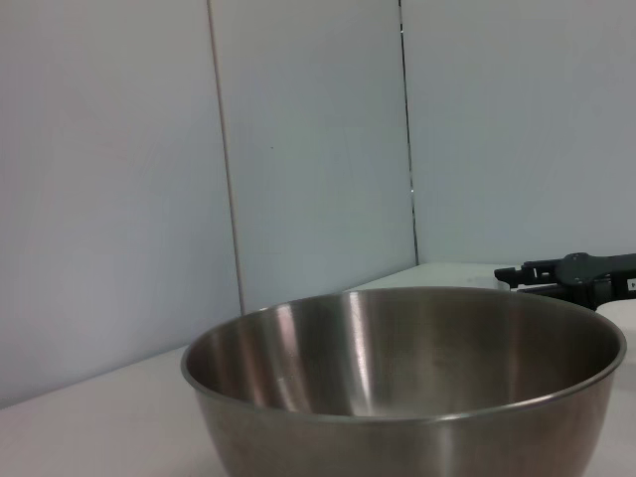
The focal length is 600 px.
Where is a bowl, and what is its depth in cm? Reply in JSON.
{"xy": [406, 389], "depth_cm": 41.0}
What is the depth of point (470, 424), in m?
0.230
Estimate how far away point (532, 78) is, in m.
0.825
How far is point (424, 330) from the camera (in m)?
0.416
